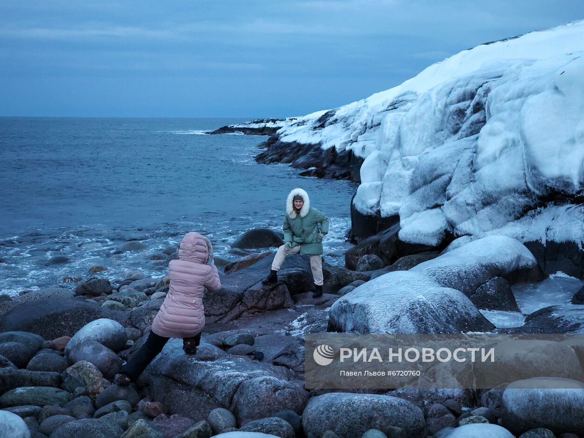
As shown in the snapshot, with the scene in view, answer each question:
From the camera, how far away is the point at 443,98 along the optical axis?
13081 millimetres

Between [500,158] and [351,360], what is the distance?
5659mm

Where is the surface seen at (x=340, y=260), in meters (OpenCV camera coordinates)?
(1.20, 1.03, 13.32)

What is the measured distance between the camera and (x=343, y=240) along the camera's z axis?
51.6 ft

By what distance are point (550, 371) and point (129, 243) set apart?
12748 mm

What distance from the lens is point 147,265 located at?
13.3 m

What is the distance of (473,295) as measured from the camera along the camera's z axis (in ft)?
21.8

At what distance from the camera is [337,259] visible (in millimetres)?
13477

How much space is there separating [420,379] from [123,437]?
248cm

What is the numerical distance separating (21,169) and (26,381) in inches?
1390

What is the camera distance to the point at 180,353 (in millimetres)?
5379

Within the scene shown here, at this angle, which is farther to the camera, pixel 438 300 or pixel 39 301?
pixel 39 301

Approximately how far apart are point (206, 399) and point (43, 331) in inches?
139

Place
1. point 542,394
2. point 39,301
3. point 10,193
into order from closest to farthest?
point 542,394
point 39,301
point 10,193

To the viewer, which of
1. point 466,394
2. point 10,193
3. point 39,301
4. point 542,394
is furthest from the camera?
point 10,193

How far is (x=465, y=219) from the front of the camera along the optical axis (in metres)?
9.38

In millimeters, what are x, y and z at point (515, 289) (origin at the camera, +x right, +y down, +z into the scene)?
(3047, 966, 7293)

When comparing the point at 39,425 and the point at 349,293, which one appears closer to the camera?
the point at 39,425

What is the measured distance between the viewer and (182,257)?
5198mm

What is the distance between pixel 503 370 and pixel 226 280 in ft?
16.6

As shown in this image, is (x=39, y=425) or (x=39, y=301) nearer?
(x=39, y=425)

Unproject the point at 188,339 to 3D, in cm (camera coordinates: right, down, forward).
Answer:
(-100, 116, 526)

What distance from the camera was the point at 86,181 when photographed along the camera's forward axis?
31.5 metres
